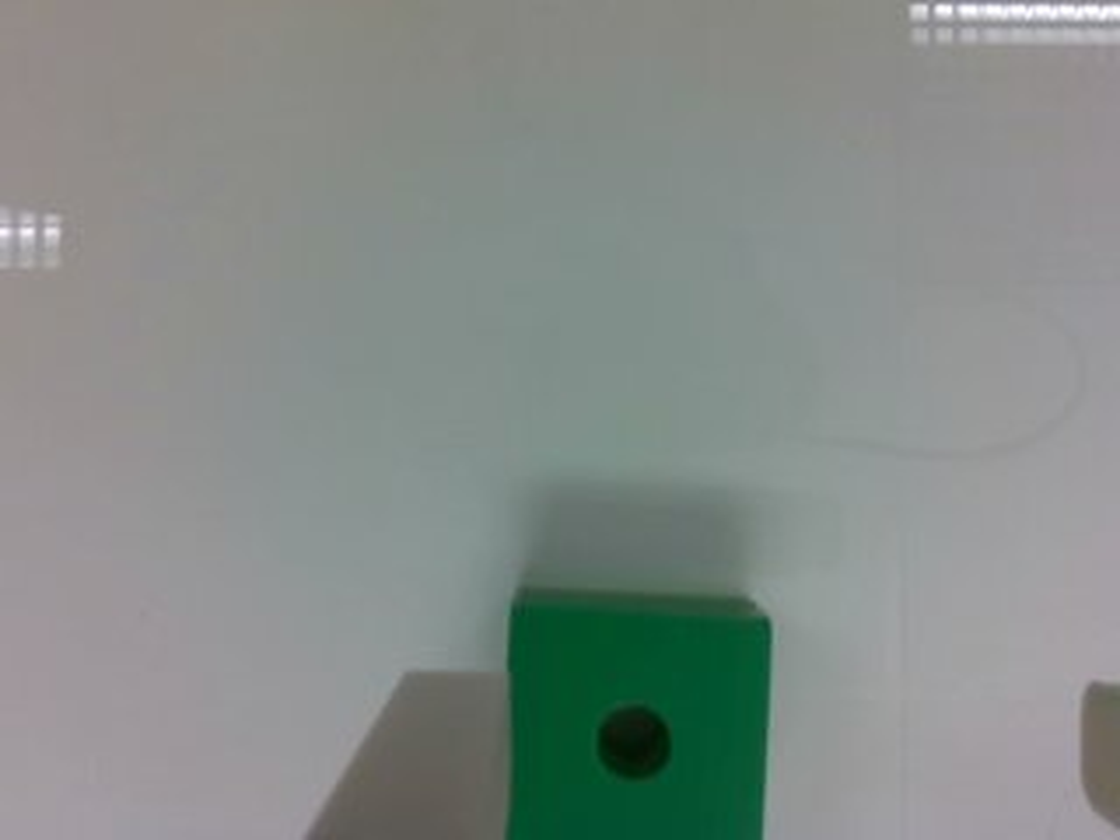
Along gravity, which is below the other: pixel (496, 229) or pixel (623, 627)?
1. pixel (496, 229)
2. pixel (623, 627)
1
